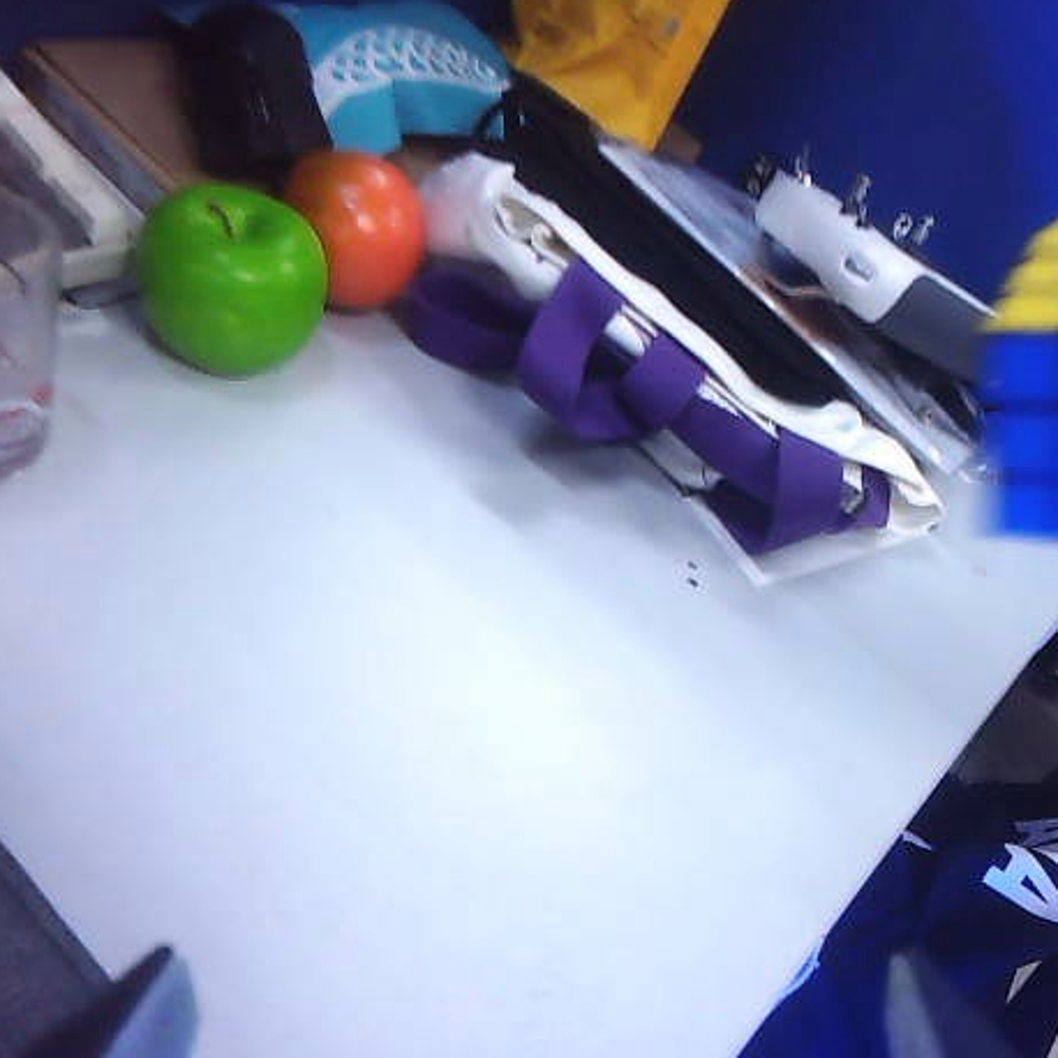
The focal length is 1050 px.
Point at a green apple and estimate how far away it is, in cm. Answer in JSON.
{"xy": [229, 264], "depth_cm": 44.4}
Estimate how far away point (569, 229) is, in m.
0.529
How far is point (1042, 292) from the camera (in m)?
0.244
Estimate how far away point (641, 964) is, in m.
0.366
